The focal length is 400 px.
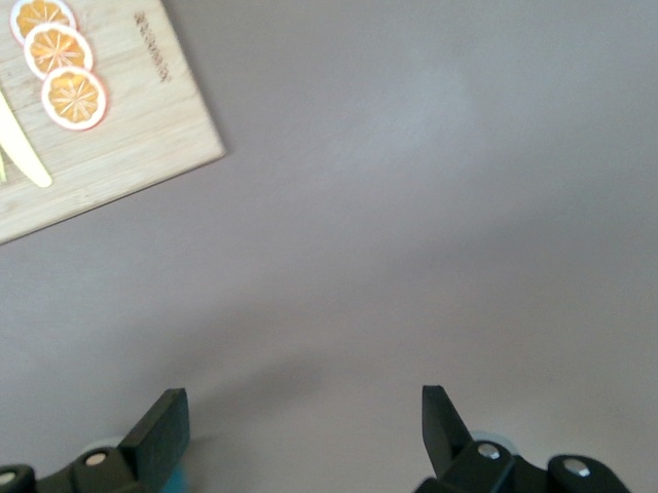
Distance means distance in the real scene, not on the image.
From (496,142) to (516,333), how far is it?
22.3 cm

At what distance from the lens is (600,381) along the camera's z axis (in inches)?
18.95

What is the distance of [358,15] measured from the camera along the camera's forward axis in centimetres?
42.1

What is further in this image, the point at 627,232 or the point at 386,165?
the point at 627,232

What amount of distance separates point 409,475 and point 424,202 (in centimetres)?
31.6

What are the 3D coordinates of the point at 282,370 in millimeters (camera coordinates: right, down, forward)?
(-54, 134, 436)

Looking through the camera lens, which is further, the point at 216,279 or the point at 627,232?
the point at 627,232

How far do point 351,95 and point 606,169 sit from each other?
12.32 inches

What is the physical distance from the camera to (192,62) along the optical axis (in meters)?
0.405

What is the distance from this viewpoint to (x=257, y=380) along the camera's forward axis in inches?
17.09

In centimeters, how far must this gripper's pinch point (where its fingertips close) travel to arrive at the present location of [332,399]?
30.2

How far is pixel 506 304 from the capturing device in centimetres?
46.1

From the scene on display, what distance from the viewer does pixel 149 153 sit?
0.391m

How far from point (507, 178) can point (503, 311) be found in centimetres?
15.4

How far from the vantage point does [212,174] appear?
0.414 m

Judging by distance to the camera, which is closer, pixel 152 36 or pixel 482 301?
pixel 152 36

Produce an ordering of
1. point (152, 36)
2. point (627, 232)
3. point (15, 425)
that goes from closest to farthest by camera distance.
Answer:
point (152, 36), point (15, 425), point (627, 232)

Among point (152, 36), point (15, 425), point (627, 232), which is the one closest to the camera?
point (152, 36)

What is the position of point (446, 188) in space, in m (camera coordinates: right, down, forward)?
(0.129, -0.067, 0.444)

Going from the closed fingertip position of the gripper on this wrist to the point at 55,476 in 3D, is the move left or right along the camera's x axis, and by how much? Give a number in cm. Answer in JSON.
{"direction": "left", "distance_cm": 6.5}

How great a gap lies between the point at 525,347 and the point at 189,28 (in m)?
0.511

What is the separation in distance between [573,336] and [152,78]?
545 millimetres

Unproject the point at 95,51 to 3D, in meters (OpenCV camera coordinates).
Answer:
(-0.226, -0.188, 0.377)

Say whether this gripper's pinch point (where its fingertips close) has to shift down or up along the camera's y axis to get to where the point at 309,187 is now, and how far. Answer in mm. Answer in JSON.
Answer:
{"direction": "up", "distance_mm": 125}

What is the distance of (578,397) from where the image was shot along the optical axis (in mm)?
479

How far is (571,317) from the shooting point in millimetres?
471

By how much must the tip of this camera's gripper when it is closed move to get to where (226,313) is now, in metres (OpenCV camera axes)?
(-0.101, 0.011, 0.262)
